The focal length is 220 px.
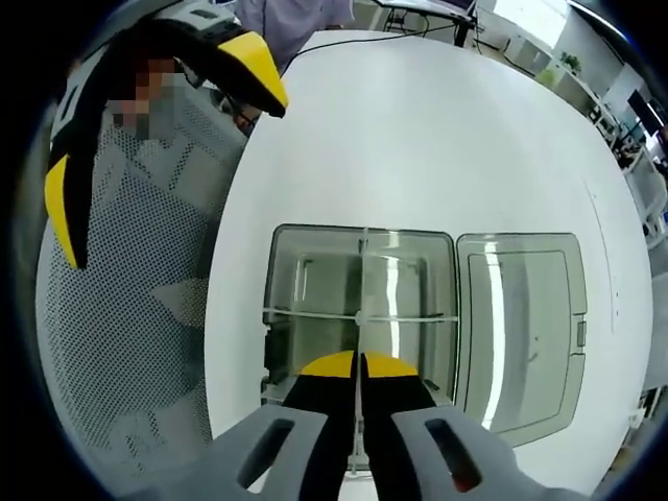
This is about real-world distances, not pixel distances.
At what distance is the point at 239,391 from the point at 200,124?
26.6 cm

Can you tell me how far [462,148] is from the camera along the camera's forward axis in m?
0.220

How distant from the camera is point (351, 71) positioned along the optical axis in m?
0.271

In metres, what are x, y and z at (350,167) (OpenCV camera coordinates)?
(-0.001, -0.086, 0.207)

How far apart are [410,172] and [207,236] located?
22.2 cm

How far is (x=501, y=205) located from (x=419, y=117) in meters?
0.149

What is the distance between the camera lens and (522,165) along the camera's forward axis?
21.9 cm

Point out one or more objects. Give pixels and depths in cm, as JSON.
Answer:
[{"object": "crosswise partition", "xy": [355, 316], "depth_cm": 16.4}, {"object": "round white tabletop", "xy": [437, 126], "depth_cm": 22.9}]

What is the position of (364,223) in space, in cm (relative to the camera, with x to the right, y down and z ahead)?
(1.2, -2.6, 18.9)

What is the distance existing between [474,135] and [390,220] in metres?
0.188

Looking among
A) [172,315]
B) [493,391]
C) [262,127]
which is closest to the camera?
[493,391]

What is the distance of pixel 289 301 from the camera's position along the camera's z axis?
0.162m

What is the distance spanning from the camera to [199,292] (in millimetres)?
186

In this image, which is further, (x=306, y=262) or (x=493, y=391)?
(x=306, y=262)

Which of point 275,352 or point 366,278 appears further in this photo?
point 366,278

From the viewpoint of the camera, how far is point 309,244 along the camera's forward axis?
0.157 meters

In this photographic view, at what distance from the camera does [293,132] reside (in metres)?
0.224

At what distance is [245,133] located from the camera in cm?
22.9
